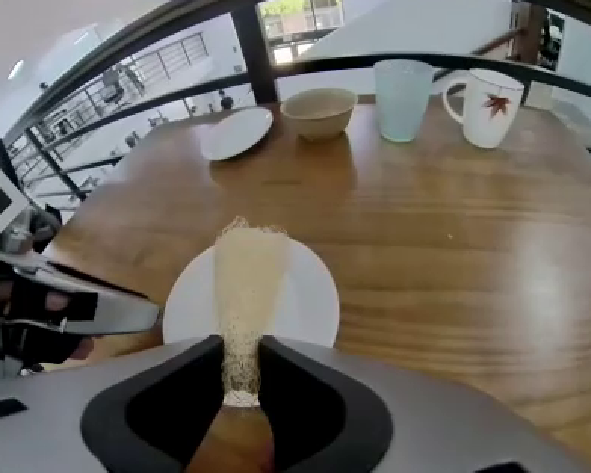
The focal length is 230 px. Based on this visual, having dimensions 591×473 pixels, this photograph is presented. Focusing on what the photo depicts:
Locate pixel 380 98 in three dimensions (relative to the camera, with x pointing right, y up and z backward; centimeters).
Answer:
(12.4, 18.7, -28.9)

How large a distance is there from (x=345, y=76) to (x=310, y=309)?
571 mm

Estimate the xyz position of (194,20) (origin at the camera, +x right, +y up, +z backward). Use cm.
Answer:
(-20.5, 49.1, -36.0)

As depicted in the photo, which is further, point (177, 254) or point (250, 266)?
point (177, 254)

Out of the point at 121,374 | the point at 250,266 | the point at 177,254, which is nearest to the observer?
the point at 121,374

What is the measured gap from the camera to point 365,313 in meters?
0.182

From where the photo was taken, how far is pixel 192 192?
311 millimetres

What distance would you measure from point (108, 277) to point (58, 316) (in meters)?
0.181

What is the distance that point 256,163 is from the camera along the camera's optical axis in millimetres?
329

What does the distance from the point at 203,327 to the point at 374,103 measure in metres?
0.457

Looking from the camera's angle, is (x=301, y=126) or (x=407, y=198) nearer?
(x=407, y=198)

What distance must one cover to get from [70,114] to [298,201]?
4609 millimetres

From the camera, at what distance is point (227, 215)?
271mm

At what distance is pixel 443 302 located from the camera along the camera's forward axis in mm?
177

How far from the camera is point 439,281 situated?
0.189 meters

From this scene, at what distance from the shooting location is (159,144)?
1.465ft

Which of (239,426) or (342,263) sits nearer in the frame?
(239,426)

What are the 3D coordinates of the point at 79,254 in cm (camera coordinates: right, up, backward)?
(-34.0, -3.4, -26.7)

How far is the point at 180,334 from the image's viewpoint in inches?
6.87

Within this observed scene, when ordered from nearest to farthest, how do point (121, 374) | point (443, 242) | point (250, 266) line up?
point (121, 374), point (250, 266), point (443, 242)

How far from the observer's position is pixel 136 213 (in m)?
0.303

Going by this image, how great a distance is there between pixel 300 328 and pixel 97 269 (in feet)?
0.929

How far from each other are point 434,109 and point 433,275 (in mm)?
333
